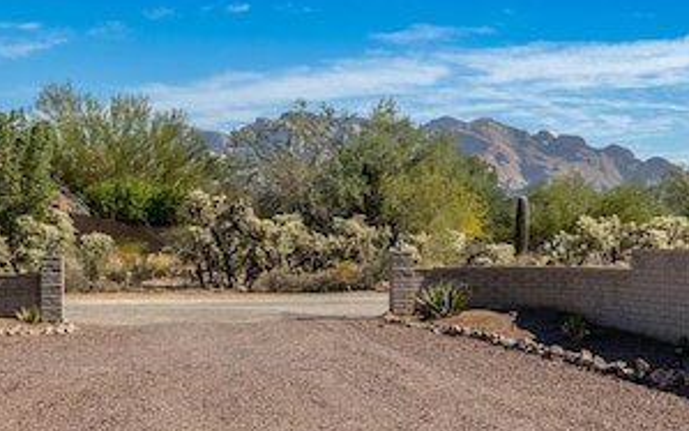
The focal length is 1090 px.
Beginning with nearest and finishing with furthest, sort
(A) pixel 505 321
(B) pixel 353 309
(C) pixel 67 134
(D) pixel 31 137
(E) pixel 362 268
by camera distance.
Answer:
(A) pixel 505 321
(B) pixel 353 309
(E) pixel 362 268
(D) pixel 31 137
(C) pixel 67 134

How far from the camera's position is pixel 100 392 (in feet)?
35.0

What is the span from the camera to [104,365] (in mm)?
13007

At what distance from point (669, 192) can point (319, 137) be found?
16.8 metres

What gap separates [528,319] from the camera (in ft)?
59.4

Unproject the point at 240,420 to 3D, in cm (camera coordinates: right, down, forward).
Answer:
(-87, 173, 913)

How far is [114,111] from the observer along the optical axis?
43.7m

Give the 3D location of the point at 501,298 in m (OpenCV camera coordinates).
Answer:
(2.81, 1.49, 19.62)

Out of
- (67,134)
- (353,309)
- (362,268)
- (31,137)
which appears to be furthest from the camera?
(67,134)

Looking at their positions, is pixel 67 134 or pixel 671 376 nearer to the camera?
pixel 671 376

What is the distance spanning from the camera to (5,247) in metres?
26.6

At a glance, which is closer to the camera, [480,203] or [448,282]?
[448,282]

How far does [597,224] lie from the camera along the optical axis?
976 inches

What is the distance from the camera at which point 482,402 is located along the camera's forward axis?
10.4 m

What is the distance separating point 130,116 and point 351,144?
10.3 meters

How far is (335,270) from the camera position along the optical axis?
29.5 meters

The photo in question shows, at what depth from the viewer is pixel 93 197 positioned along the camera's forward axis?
1500 inches

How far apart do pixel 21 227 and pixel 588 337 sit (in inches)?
709

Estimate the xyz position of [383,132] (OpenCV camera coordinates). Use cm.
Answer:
(139, -295, 3930)

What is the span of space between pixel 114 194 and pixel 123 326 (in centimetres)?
1991

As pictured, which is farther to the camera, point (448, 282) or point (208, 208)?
point (208, 208)

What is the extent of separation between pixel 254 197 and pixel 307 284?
11.0 metres

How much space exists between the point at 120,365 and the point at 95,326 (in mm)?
5461
